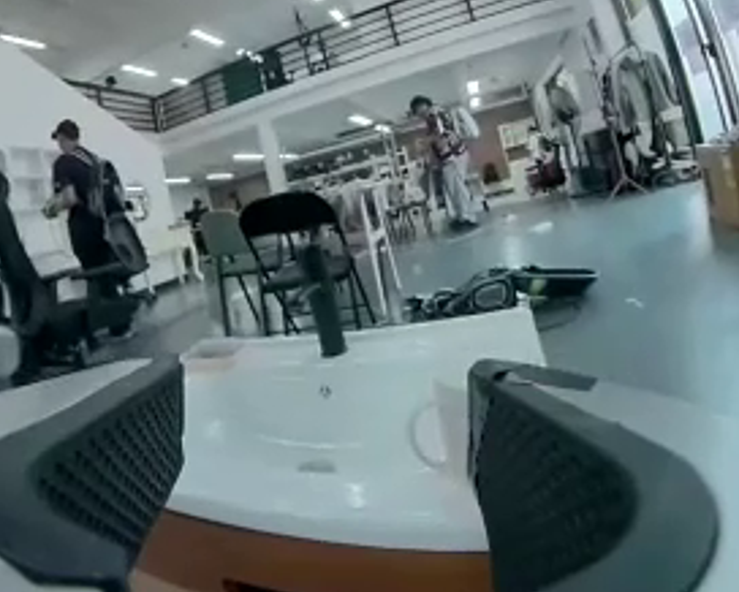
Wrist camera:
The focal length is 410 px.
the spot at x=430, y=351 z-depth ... 0.59 metres.
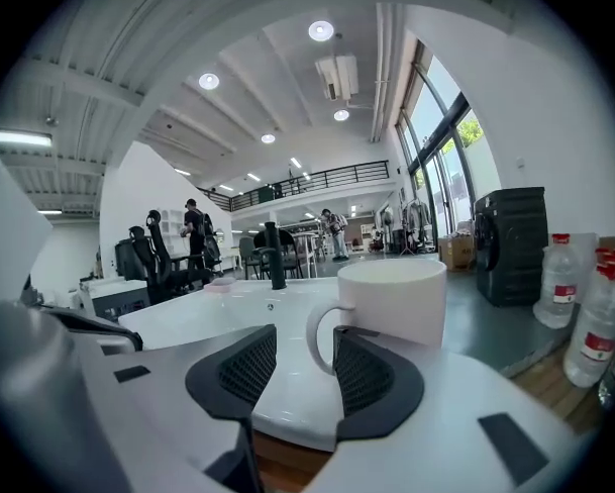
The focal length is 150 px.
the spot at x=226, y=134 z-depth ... 5.00 metres.
